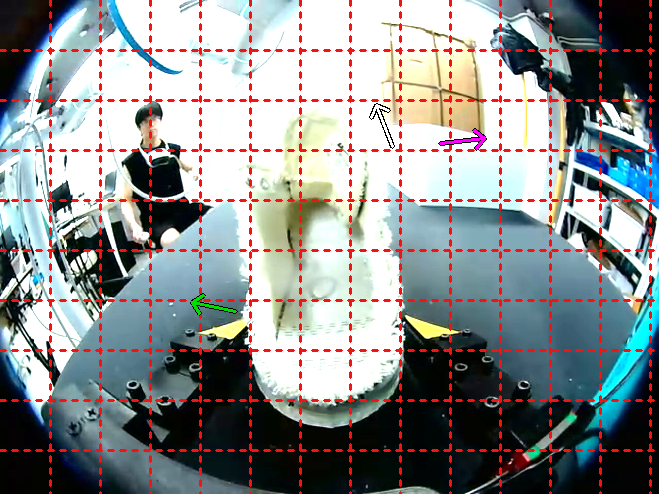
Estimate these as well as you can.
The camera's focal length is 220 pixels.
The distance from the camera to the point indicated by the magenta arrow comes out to 291 mm.
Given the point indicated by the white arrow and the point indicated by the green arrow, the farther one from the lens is the point indicated by the white arrow.
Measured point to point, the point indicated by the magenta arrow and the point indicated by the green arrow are 485 mm apart.
